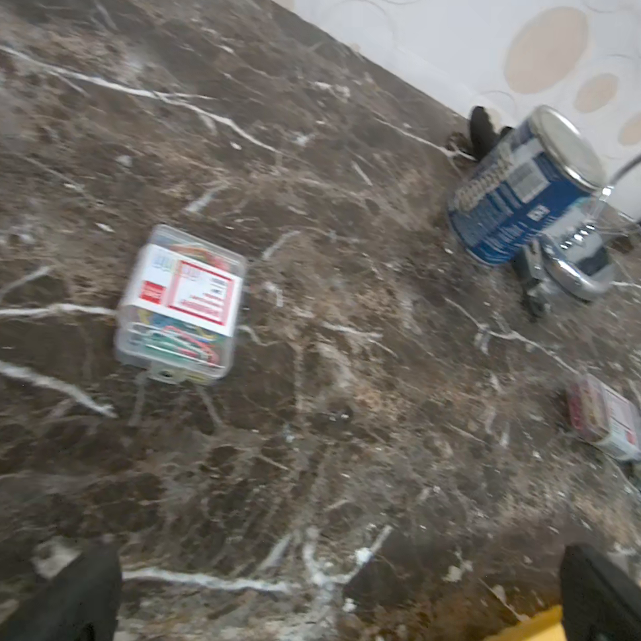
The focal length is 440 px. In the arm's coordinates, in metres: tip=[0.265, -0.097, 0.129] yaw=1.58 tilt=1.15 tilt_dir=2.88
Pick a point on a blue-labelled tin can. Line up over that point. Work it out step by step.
Blue-labelled tin can: pixel (538, 173)
Going straight down, the gripper lands at: (181, 606)
Offset right in the image ≈ 0.208 m
Offset up in the image ≈ 0.284 m
Image right, in the arm's axes = (cos(yaw), sin(yaw)) = (cos(1.58), sin(1.58)) = (-0.009, 1.000)
Image up, in the arm's axes = (-sin(yaw), cos(yaw)) = (-1.000, -0.009)
Move = offset right · image right + offset up · image up = 0.208 · (-0.009, 1.000) + 0.284 · (-1.000, -0.009) = (-0.286, 0.205) m
New position = tip + move = (0.265, -0.097) + (-0.286, 0.205) = (-0.021, 0.108) m
Length of the move = √((-0.286)² + 0.205²) = 0.352 m
Lined up before moving (within 0.02 m)? 0.352 ≥ 0.02, so no
